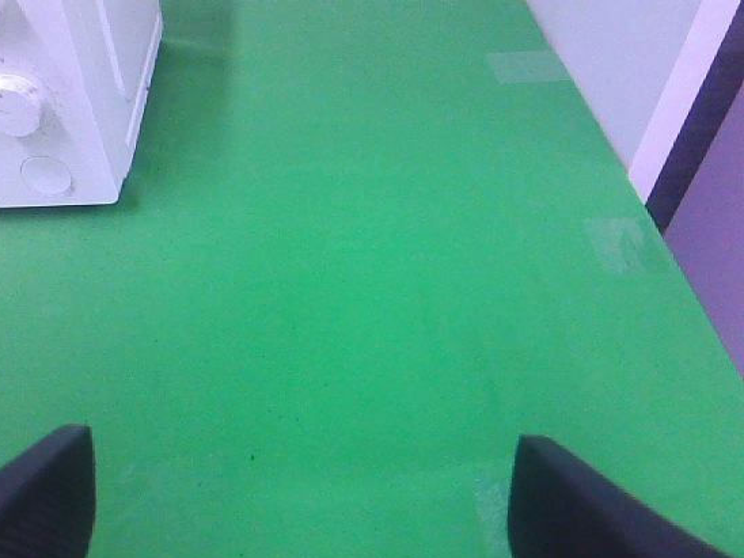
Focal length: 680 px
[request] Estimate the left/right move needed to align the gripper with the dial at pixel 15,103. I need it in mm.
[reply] Left: 179 millimeters.
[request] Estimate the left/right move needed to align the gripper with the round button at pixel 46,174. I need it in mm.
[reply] Left: 182 millimeters.
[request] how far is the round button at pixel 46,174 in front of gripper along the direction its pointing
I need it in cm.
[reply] 39.7 centimeters.
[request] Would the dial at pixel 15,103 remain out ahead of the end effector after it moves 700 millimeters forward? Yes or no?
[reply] No.
